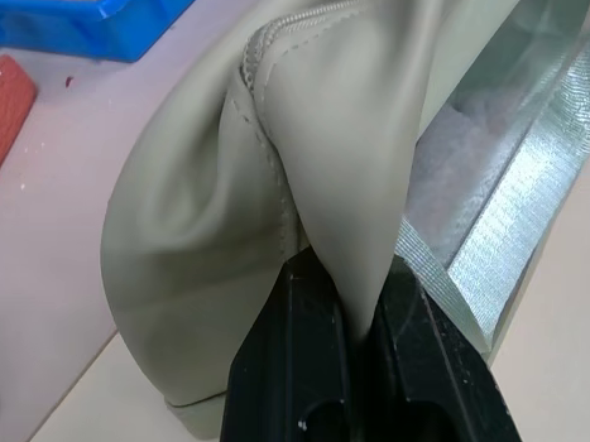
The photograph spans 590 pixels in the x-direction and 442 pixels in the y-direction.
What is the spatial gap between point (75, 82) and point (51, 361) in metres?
0.261

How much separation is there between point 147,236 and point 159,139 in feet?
0.060

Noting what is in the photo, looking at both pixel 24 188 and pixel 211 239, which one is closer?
pixel 211 239

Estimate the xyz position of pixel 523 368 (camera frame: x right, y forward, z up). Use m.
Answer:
(0.093, 0.200, -0.060)

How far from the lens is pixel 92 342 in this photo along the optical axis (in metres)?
0.256

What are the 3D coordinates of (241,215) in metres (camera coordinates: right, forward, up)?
(-0.010, 0.089, 0.001)

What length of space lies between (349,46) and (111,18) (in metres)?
0.355

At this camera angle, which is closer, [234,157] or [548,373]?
[234,157]

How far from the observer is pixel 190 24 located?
0.434 meters

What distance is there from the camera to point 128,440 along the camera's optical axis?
0.219 m

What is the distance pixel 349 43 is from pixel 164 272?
54 millimetres

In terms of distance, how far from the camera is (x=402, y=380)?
2.38 inches

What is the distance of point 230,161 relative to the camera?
3.37 inches

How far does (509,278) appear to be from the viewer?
16.9cm

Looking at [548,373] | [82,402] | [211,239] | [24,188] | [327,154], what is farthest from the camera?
[24,188]

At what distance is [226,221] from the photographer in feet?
0.297

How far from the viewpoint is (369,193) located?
0.070m

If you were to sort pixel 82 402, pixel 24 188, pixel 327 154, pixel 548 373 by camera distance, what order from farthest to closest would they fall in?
pixel 24 188 → pixel 82 402 → pixel 548 373 → pixel 327 154

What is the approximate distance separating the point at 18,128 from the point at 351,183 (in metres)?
0.403

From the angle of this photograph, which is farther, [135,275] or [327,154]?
[135,275]

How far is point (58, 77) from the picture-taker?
43.6 cm

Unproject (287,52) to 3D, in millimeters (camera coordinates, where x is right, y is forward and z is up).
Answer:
(-1, 83, 28)

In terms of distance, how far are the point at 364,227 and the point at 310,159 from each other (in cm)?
1.3
